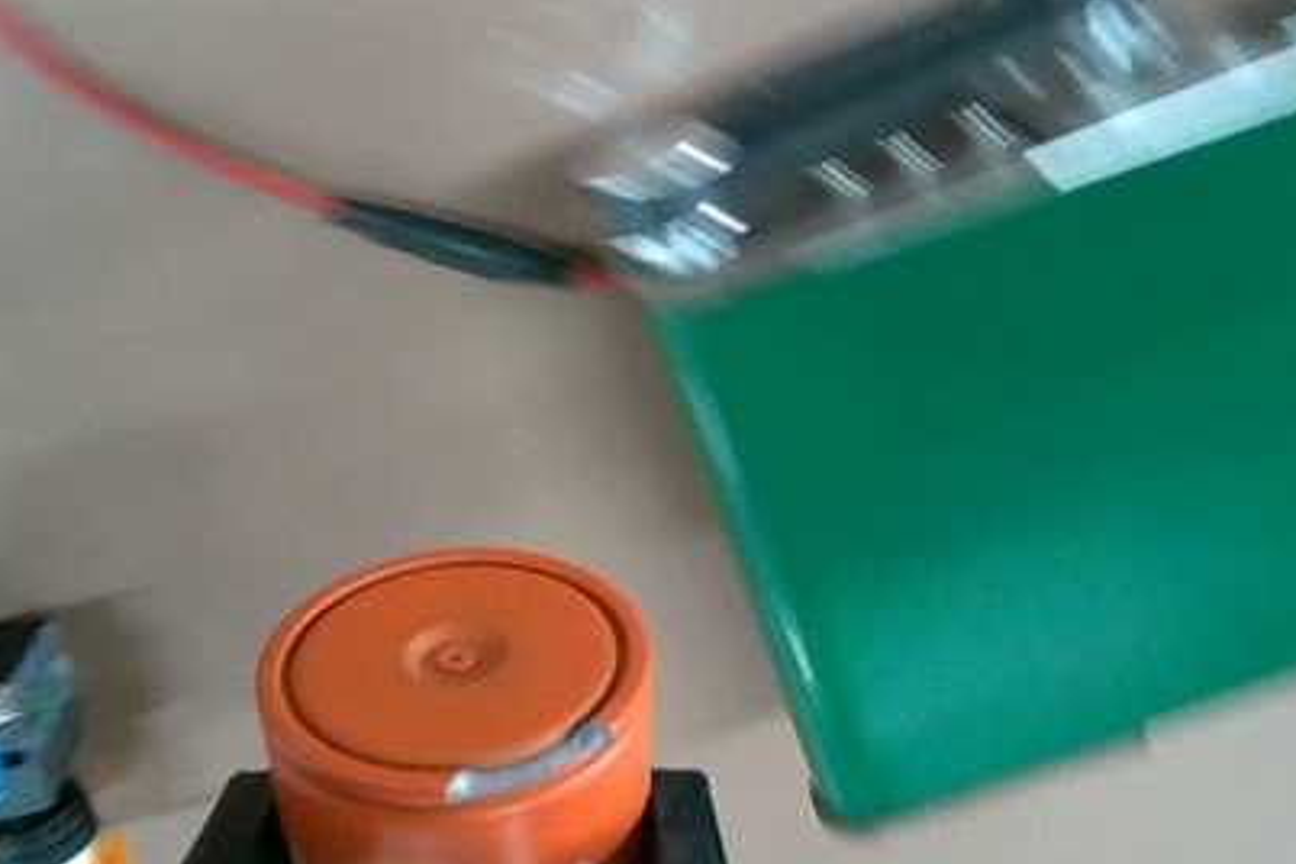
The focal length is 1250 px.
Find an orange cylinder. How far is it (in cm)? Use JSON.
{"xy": [456, 697], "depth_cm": 13.3}
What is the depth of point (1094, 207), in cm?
24.1
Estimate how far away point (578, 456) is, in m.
0.333
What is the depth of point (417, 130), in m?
0.291
